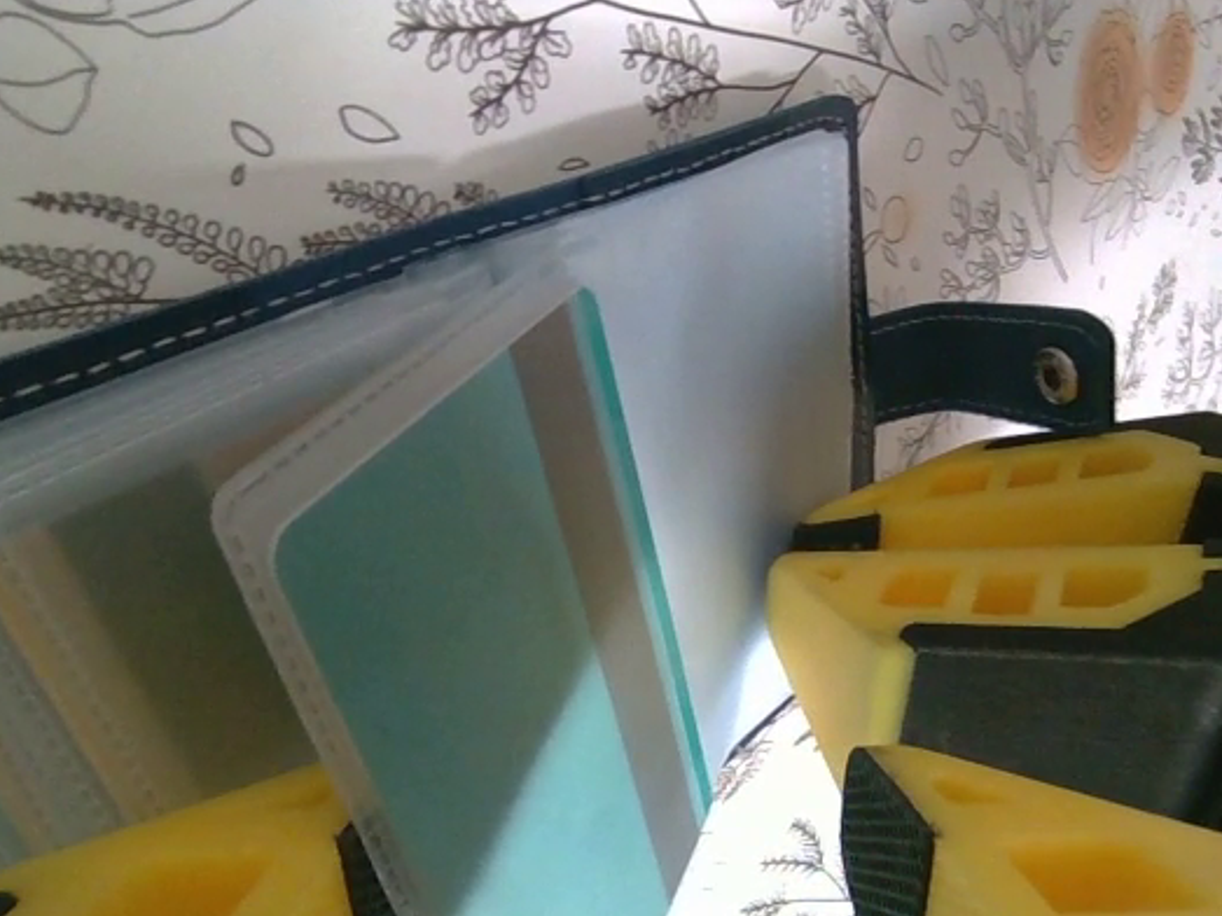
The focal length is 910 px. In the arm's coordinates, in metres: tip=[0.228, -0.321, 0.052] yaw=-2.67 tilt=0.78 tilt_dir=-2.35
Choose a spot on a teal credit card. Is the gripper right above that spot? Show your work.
Teal credit card: pixel (470, 583)
Spot straight below the gripper: (574, 748)
Gap right in the image ≈ -0.013 m
Gap up in the image ≈ 0.023 m
Image right, in the arm's axes = (cos(yaw), sin(yaw)) = (cos(-2.67), sin(-2.67)) = (-0.891, -0.454)
Image up, in the arm's axes = (-sin(yaw), cos(yaw)) = (0.454, -0.891)
Move = gap right * image right + gap up * image up = -0.013 * (-0.891, -0.454) + 0.023 * (0.454, -0.891) = (0.022, -0.015) m
Target = tip + move = (0.228, -0.321) + (0.022, -0.015) = (0.250, -0.336) m
Length of the move = sqrt(0.022^2 + (-0.015)^2) = 0.027 m
Lined up (within 0.02 m)? 0.027 >= 0.02, so no
